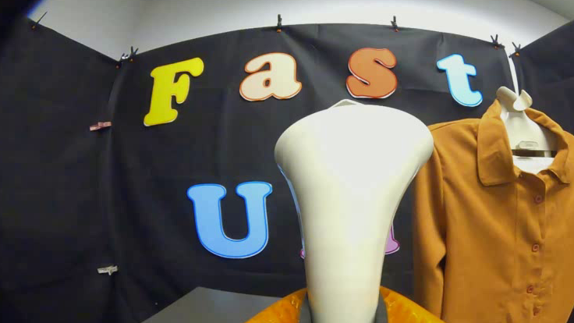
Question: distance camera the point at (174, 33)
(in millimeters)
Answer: That's 1116mm.

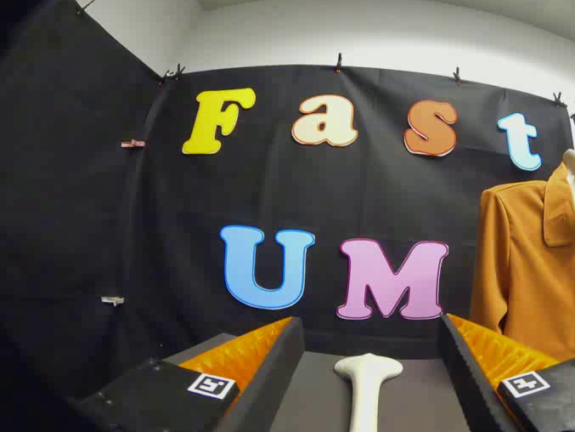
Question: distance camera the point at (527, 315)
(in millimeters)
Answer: That's 267mm.

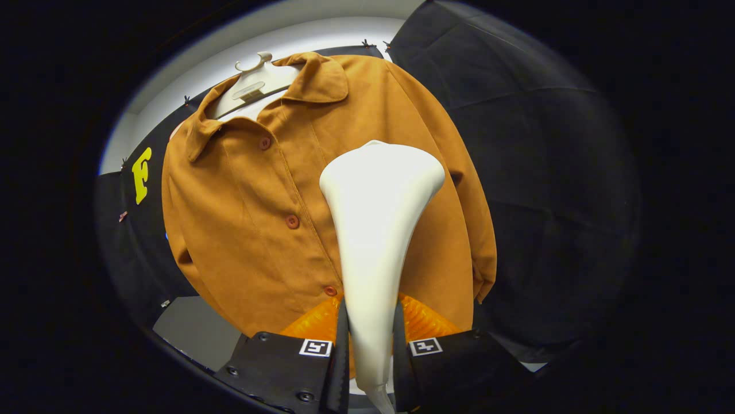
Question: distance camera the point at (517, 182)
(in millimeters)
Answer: That's 424mm.

